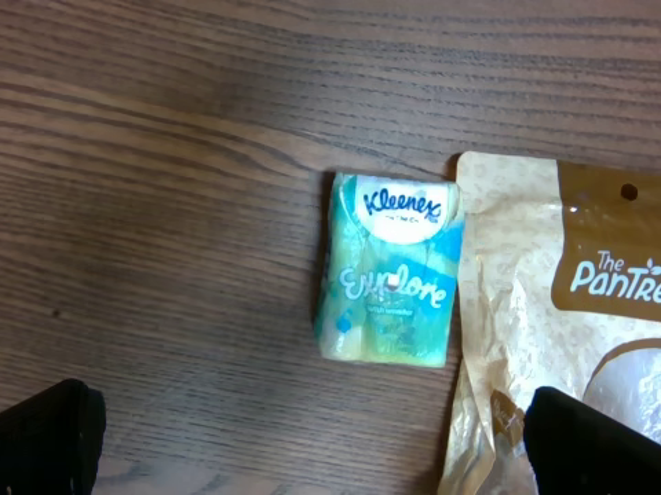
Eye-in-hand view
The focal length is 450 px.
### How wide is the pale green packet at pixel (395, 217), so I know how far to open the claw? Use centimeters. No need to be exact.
5 cm.

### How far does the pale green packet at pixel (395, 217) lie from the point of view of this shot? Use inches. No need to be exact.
7 in.

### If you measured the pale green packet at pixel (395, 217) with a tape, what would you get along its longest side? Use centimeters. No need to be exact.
7 cm.

